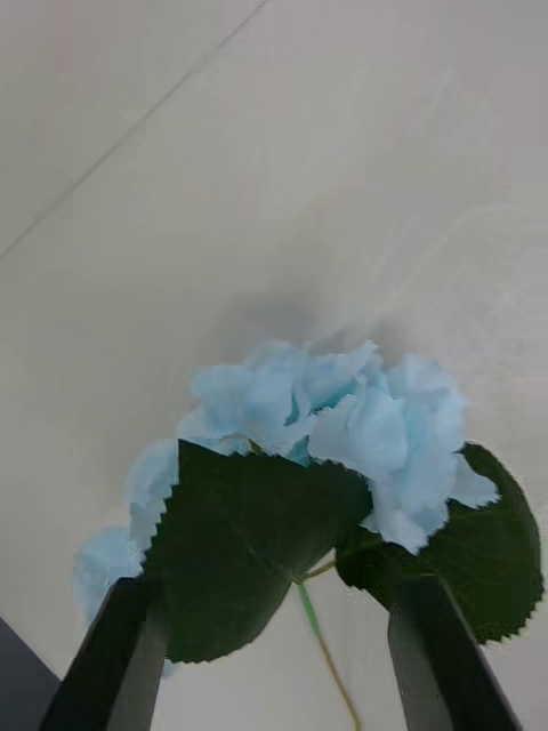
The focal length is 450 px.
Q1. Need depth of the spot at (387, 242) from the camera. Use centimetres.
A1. Maybe 19.9 centimetres.

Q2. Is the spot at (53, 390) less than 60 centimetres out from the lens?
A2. Yes.

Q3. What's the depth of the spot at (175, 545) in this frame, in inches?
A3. The camera is 4.8 inches from the spot at (175, 545).

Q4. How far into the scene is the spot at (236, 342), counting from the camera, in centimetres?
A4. Roughly 22.4 centimetres from the viewpoint.

